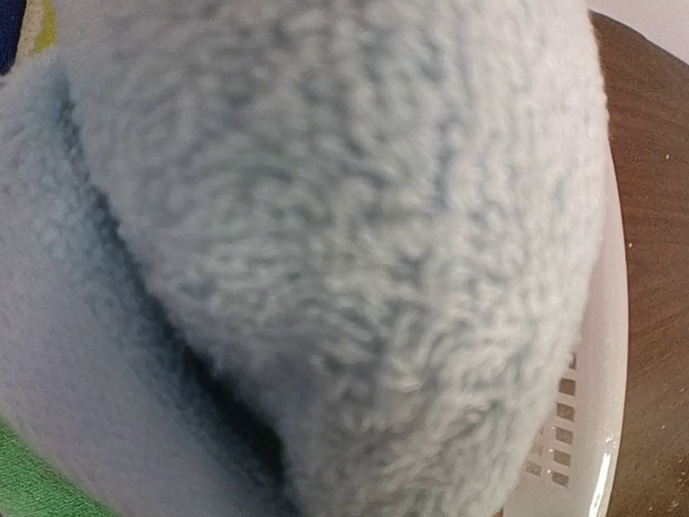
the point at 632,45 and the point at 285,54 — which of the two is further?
the point at 632,45

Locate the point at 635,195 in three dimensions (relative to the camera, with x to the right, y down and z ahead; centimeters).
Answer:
(24.1, -5.4, 24.4)

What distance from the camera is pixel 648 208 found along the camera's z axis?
249mm

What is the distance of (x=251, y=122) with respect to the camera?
0.038 m

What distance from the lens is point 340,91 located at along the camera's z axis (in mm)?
37

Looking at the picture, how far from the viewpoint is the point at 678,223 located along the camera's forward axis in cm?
26.6

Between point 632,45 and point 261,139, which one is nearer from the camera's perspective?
point 261,139

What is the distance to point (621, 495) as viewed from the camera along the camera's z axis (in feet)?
0.842

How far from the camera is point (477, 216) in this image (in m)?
0.042

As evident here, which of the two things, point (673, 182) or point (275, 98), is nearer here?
point (275, 98)

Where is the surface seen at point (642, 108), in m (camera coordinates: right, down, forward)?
(0.272, -0.141, 0.251)

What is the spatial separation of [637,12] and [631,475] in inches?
18.00

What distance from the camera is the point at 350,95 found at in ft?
0.121

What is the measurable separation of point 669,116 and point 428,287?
1.380 ft

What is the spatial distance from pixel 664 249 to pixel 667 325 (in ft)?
0.242

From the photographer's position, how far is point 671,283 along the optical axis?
0.859 feet

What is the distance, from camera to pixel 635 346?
9.69 inches

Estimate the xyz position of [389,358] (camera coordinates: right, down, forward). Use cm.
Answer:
(0.5, 1.2, 4.4)

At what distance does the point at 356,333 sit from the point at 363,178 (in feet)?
0.060

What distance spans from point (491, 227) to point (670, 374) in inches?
15.88

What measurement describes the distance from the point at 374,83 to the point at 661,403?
16.73 inches
